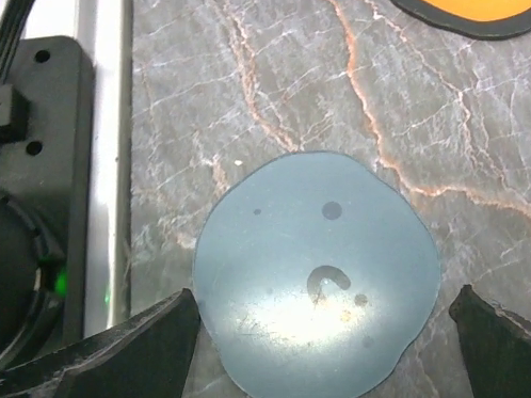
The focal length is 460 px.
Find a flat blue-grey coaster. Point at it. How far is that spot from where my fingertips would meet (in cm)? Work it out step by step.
Where the fingertips would meet: pixel (326, 299), depth ≈ 15.0 cm
Flat blue-grey coaster: pixel (317, 280), depth ≈ 15.5 cm
Ahead = object depth - fingertip depth = 15.5 - 15.0 = 0.5 cm
Right of the fingertips ≈ -0.3 cm
Down from the fingertips ≈ -0.6 cm
Total distance = √(ahead² + right² + down²) = √(0.5² + (-0.3)² + (-0.6)²) = 0.8 cm
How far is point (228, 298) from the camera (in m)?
0.15
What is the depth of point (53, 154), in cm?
16.3
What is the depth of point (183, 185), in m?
0.17
